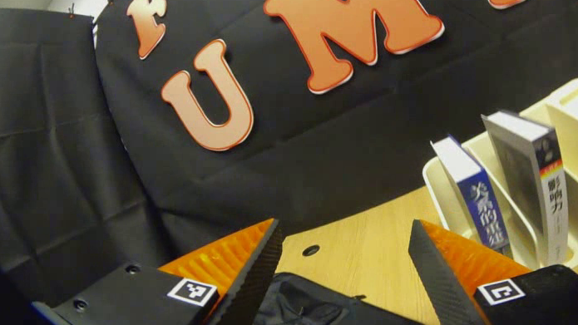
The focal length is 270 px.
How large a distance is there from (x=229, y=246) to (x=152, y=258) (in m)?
0.99

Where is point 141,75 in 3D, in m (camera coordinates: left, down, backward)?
(0.558, -0.324, -0.824)

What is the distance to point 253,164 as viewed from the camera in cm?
79.5

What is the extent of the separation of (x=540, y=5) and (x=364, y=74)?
1.655 ft

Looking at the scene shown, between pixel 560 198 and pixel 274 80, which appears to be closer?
pixel 560 198

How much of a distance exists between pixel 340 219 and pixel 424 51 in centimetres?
58.2

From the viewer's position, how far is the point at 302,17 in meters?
0.55

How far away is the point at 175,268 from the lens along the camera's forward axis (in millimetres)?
101

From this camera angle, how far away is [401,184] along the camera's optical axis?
67.8cm

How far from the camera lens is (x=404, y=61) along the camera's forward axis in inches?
21.01

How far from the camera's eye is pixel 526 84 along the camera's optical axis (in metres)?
0.44

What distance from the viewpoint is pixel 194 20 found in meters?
0.67

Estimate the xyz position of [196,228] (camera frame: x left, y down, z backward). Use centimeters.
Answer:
(37.7, 30.8, -100.8)

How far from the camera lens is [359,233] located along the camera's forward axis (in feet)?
2.14

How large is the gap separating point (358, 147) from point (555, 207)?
51.5cm

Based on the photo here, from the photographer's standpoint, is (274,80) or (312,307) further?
(274,80)

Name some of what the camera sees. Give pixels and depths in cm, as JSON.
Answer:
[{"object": "blue book", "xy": [476, 201], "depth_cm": 21.9}, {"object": "wooden table", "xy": [376, 247], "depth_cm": 56.2}, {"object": "grey book", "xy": [538, 180], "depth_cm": 18.6}]

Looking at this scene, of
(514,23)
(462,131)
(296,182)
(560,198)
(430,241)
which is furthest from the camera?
(296,182)
